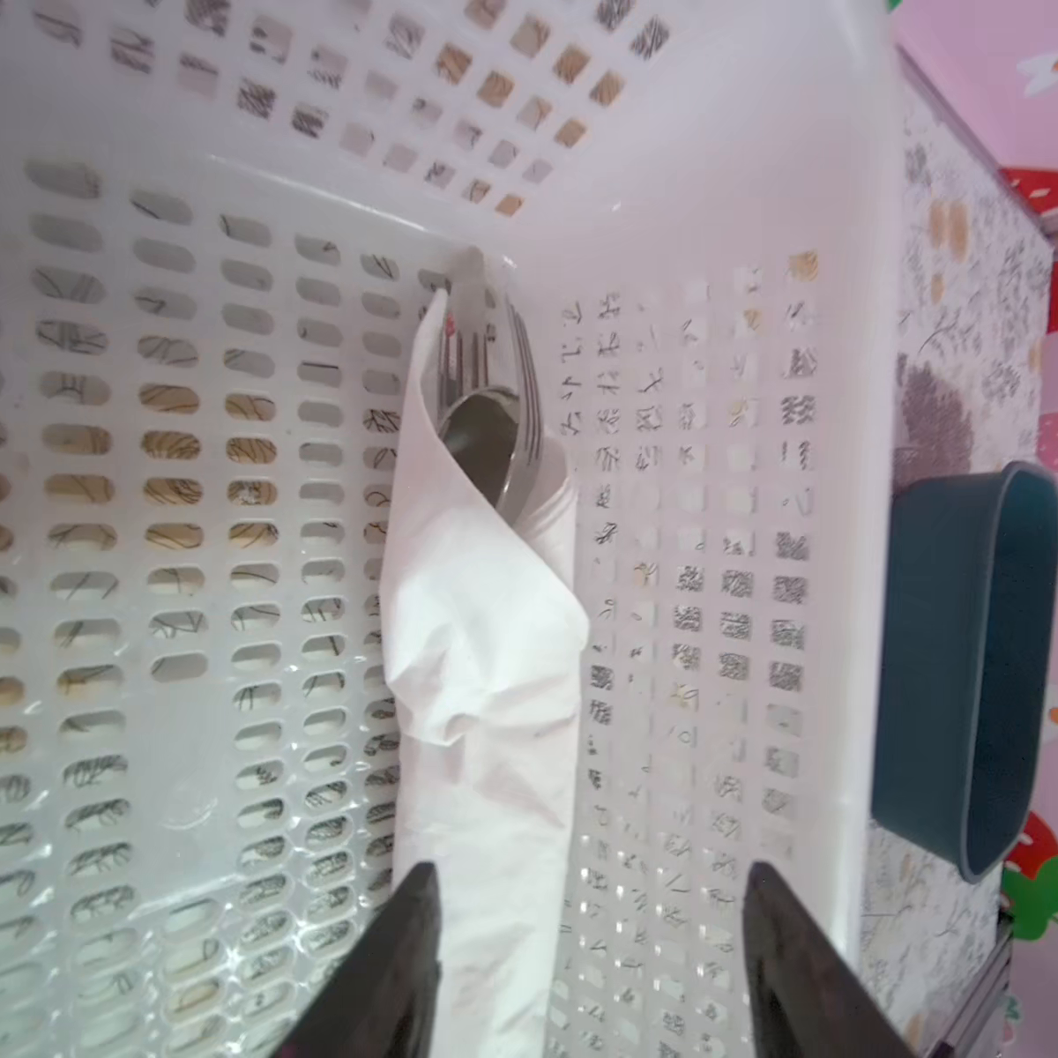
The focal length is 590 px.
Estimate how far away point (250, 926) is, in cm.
15.3
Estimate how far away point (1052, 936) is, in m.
0.67
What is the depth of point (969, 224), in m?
0.44
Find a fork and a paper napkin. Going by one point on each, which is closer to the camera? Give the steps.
Fork: pixel (521, 368), depth ≈ 18.6 cm
Paper napkin: pixel (486, 623), depth ≈ 15.6 cm
Comparison: 15.6 < 18.6
Closer: paper napkin
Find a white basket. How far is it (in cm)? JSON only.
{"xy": [865, 368], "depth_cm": 13.0}
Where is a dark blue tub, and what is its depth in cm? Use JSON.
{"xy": [957, 659], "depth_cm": 33.6}
